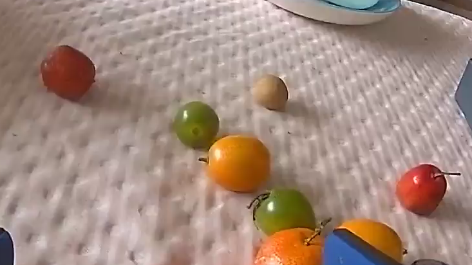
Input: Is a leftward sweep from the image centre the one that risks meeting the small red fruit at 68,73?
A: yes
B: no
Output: A: yes
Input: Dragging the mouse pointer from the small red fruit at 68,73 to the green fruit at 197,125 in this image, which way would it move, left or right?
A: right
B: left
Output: A: right
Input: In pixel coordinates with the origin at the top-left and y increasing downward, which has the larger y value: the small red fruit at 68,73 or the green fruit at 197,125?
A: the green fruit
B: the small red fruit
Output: A: the green fruit
